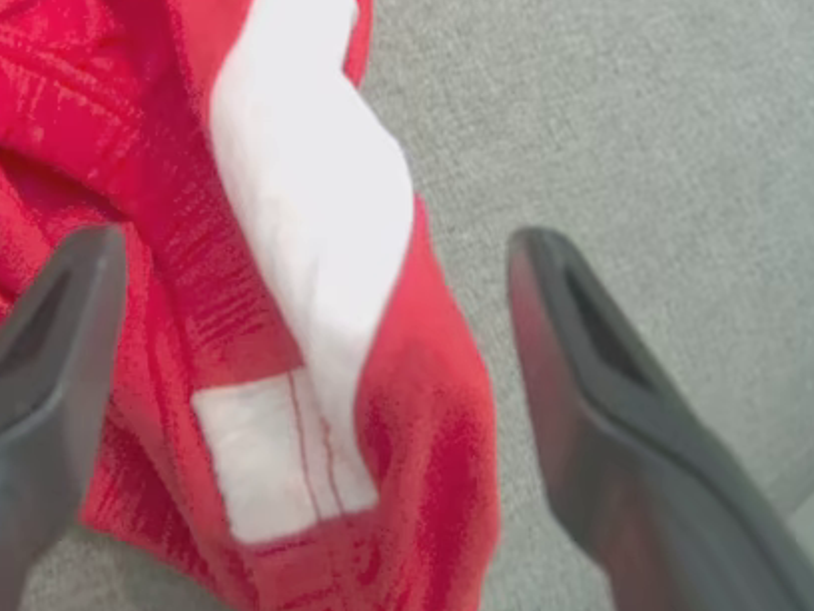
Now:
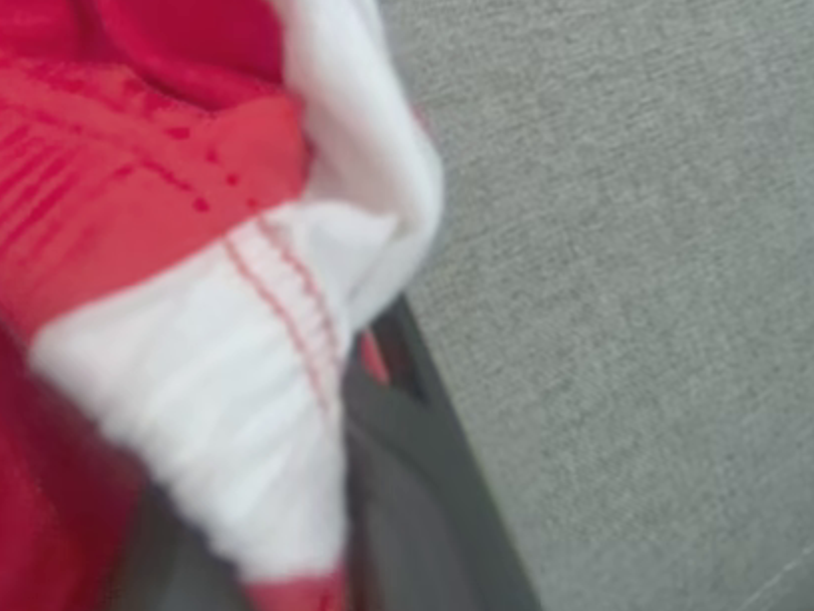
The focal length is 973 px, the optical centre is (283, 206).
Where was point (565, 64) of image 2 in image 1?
[567, 183]
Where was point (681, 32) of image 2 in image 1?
[634, 160]
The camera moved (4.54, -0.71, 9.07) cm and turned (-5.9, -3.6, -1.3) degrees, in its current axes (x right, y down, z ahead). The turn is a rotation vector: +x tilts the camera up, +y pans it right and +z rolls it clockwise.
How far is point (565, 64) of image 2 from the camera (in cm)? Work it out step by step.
In image 1: (567, 183)
Lens distortion: small
With the camera's turn undone = (567, 183) rotated by (5.9, 3.6, 1.3) degrees = (639, 88)
Shift in x = 639 - 565 = 74 px
Pixels from centre = 639 - 283 = 356 px
Depth = (focal length · move right - pixels from centre · move ahead) / shift = (973 · 4.54 - 356 · 9.07) / 74 = (4417.42 - 3228.92) / 74 = 1188.5 / 74 = 16.1 cm
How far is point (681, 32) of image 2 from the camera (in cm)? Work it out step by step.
In image 1: (634, 160)
Lens distortion: small
With the camera's turn undone = (634, 160) rotated by (5.9, 3.6, 1.3) degrees = (711, 65)
Shift in y = 65 - 32 = 33 px
Pixels from centre = 65 - 206 = -141 px
Depth = (focal length · move down - pixels from centre · move ahead) / shift = (973 · (-0.71) - (-141) · 9.07) / 33 = (-690.83 - (-1278.87)) / 33 = 588.04 / 33 = 17.8 cm
